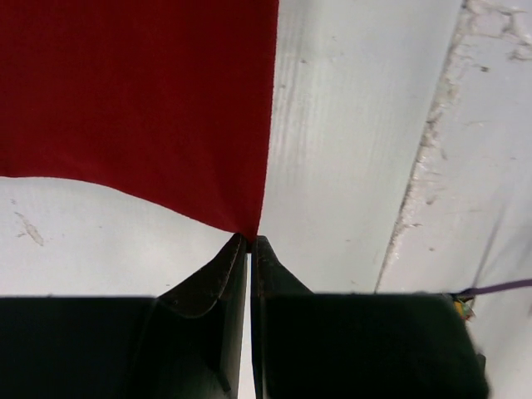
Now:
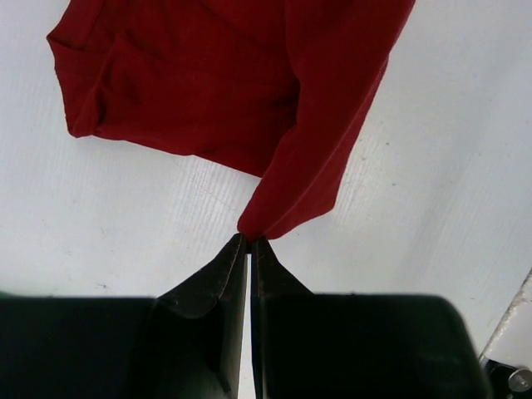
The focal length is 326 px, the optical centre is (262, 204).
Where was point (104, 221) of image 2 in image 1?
out of view
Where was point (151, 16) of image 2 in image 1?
out of view
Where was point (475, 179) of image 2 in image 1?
[306, 95]
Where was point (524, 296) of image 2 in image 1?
[404, 221]
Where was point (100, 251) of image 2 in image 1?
out of view
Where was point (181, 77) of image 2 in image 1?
out of view
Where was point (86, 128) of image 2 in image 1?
out of view
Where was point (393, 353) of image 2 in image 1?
on the gripper
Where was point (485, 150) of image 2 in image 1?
[308, 51]
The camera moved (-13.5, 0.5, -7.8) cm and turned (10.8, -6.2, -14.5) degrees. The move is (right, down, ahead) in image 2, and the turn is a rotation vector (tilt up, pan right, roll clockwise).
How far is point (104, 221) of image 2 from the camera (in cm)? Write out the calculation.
Same point in image 1: out of view, so can't triangulate
Estimated depth ≈ 31.6 cm
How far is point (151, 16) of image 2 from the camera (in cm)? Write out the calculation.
Same point in image 1: out of view, so can't triangulate
Estimated depth ≈ 26.2 cm
